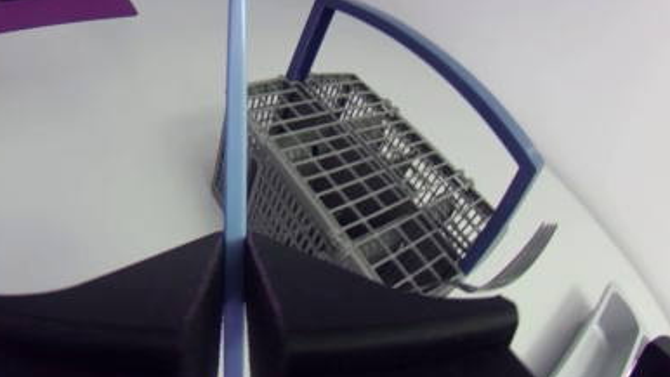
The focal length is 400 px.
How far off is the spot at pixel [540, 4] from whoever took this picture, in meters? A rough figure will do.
roughly 0.61 m
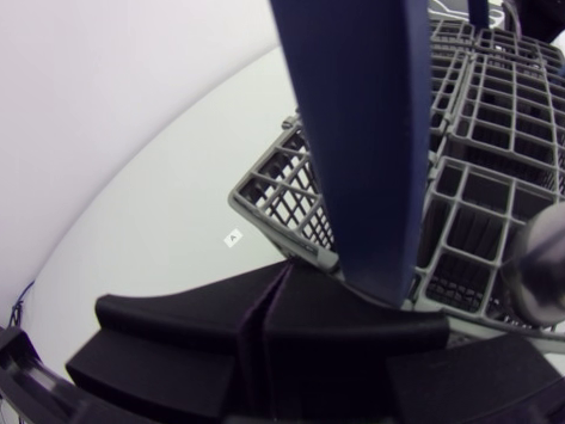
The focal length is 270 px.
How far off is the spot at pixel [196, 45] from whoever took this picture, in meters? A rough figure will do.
roughly 0.48 m
